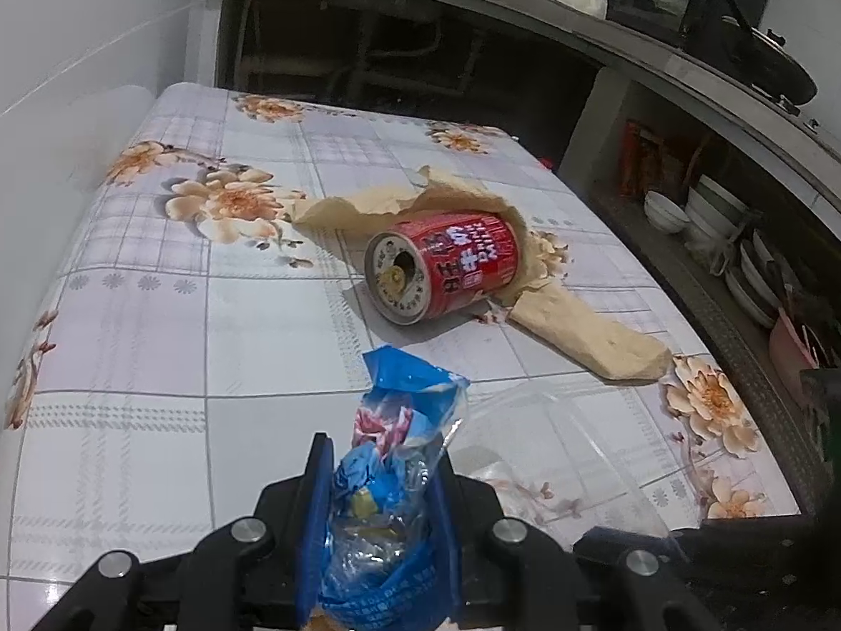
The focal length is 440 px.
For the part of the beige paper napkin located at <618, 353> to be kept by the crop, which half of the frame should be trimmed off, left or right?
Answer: left
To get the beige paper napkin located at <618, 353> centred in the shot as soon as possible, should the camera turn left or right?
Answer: right
